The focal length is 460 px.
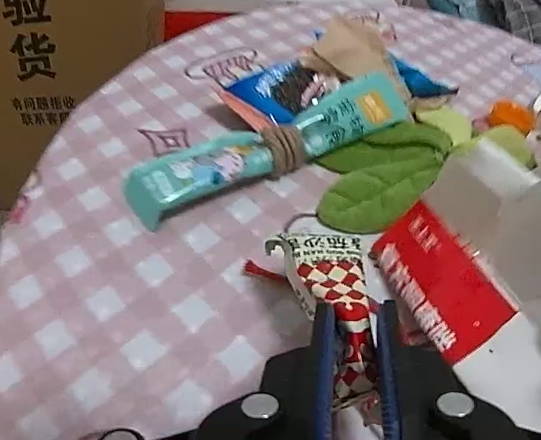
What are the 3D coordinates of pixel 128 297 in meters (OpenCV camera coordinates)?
(-0.053, 0.029, 0.162)

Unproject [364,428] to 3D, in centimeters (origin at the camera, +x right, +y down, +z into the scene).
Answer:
(2.9, 6.9, 13.7)

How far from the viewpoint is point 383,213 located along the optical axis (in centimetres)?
19.4

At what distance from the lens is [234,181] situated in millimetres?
206

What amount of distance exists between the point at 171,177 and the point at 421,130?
0.413 feet

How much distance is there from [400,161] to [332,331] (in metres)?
0.129

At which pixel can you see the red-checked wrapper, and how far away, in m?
(335, 293), 0.122 m

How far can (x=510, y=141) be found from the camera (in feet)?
0.693

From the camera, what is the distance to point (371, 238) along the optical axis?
0.189 metres

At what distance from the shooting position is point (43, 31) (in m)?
0.718

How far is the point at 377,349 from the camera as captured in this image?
3.87 inches

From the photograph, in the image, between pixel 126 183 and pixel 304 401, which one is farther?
pixel 126 183

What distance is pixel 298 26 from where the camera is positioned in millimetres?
324

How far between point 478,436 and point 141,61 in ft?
0.888

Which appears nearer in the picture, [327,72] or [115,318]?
[115,318]

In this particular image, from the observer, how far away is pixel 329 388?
0.086m

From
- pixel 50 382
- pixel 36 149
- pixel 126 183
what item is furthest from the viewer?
pixel 36 149

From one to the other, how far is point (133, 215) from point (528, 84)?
315 millimetres
